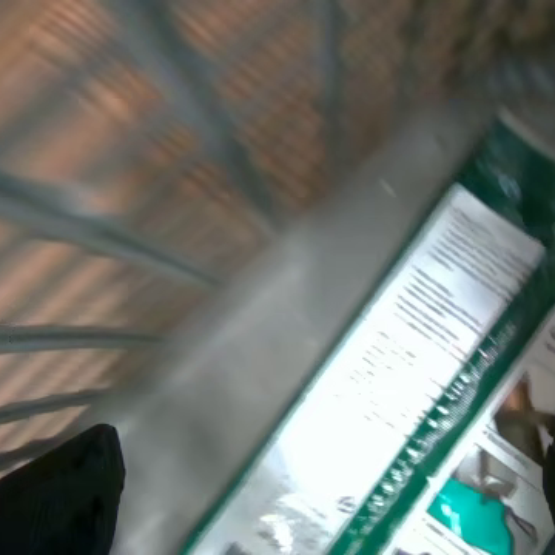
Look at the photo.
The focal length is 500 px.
**Question:** Would lining up on the pale green plastic packet at [282, 514] mean heading right? Yes or no?
**Answer:** No

**Question:** What forward distance along the approach axis separates the fingertips from the pale green plastic packet at [282, 514]? (in m)
**Answer:** Around 0.087m

**Question:** Per the end effector's camera, does it need to go up or down to point at the pale green plastic packet at [282, 514]?
**Answer:** Down

